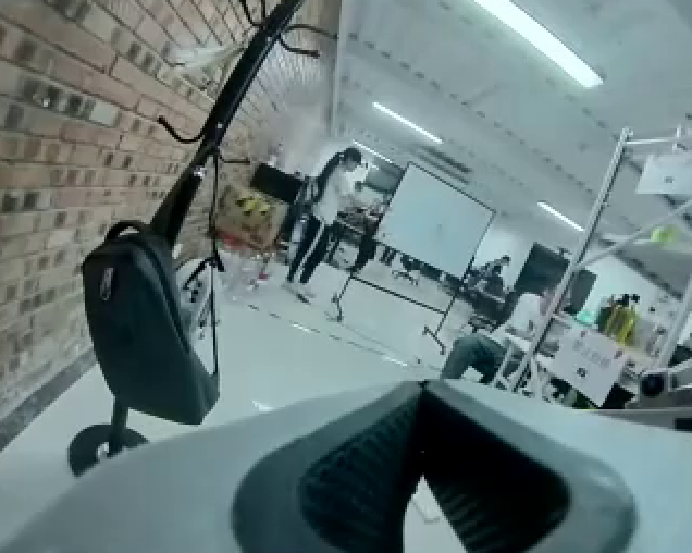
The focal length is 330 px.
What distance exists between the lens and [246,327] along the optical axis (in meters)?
2.38

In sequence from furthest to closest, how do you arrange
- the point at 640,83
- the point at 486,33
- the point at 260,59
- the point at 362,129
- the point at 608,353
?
the point at 362,129 > the point at 486,33 > the point at 640,83 > the point at 608,353 > the point at 260,59

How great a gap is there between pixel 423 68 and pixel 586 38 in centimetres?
219.6

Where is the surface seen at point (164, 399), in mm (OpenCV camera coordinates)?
(-434, 294, 757)

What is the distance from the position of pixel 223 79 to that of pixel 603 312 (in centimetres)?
194.7

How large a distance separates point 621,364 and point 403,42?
3.68m

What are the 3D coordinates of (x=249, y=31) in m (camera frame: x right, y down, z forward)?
(-0.472, -1.032, 1.210)

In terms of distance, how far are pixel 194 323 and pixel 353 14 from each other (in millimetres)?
3415

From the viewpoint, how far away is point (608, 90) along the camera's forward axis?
189.7cm

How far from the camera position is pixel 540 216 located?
4186 millimetres

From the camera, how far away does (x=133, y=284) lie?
2.123 ft

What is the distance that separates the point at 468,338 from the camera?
2.22 metres

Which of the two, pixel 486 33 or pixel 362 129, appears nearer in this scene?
pixel 486 33

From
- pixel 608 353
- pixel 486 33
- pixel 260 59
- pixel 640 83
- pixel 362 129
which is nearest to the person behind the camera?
pixel 260 59

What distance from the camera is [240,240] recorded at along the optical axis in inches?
91.22

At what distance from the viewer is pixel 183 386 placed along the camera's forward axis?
0.74 meters

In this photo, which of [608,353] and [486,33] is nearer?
[608,353]

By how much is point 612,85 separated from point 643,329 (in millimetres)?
2176

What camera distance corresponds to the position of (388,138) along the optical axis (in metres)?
4.34

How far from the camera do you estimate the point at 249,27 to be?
1.18m

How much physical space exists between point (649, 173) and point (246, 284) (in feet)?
8.79

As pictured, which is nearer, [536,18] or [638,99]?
[536,18]

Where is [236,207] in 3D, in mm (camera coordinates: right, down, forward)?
(-760, -451, 2236)
